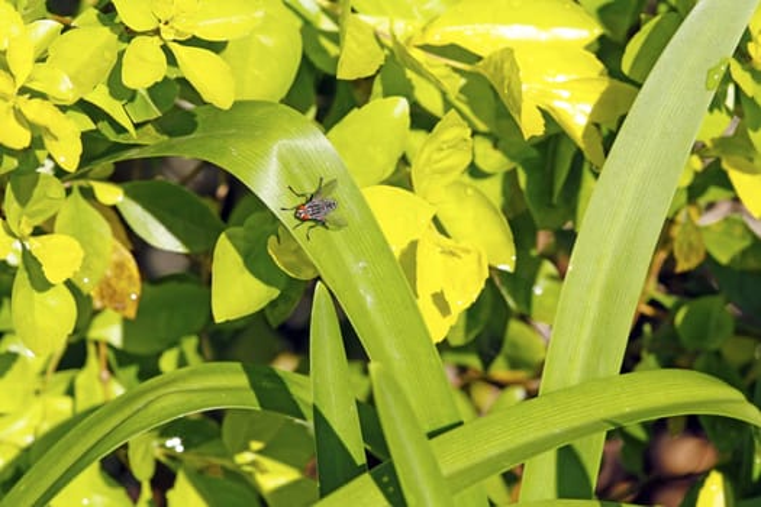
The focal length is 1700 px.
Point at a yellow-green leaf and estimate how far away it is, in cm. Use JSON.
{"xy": [447, 280], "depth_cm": 41.5}
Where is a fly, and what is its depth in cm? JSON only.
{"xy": [318, 207], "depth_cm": 40.8}
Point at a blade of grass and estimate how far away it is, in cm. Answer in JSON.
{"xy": [334, 252], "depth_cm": 41.2}
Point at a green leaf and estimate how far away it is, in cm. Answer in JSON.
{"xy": [332, 400], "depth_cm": 39.9}
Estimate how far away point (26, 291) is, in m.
0.43
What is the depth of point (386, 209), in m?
0.43
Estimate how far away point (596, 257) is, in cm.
42.7
